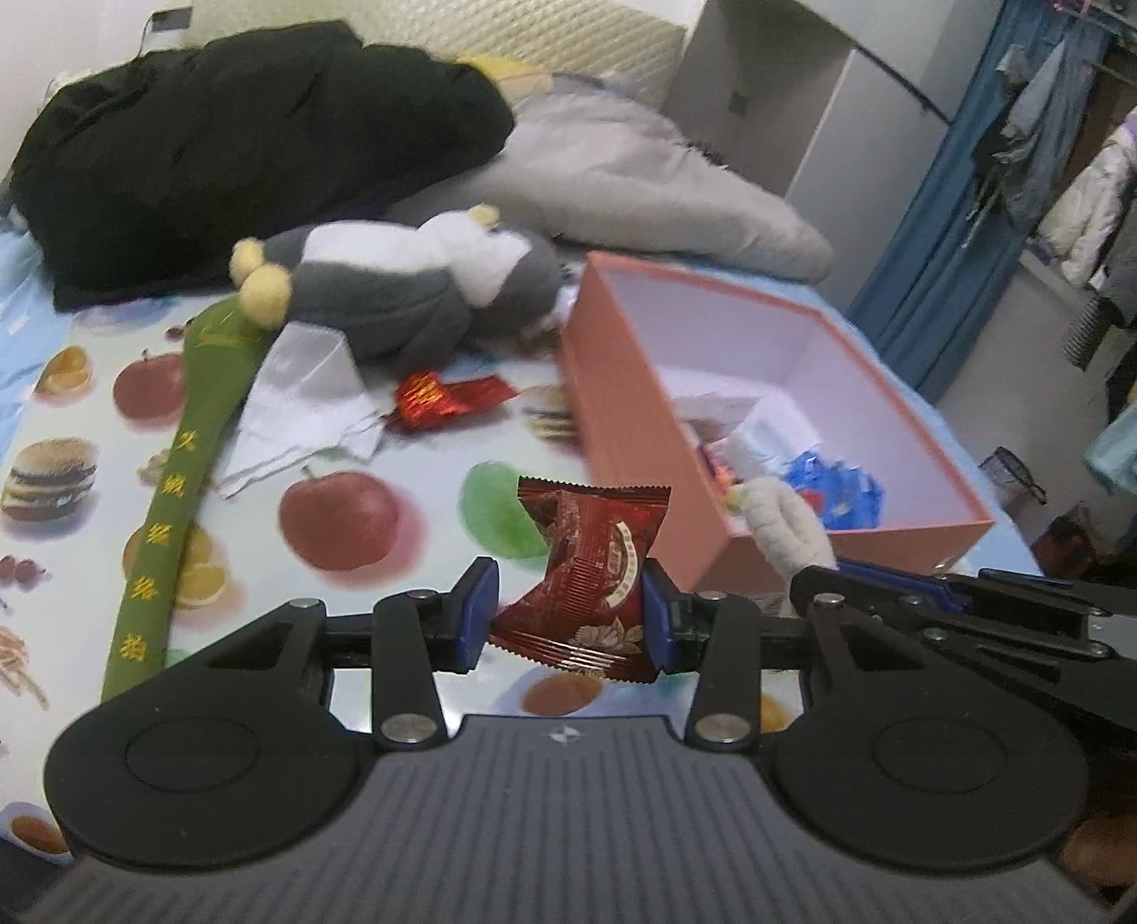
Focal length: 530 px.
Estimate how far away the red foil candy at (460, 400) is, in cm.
44.2
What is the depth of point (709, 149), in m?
1.896
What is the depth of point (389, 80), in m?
0.481
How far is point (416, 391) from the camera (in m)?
0.419
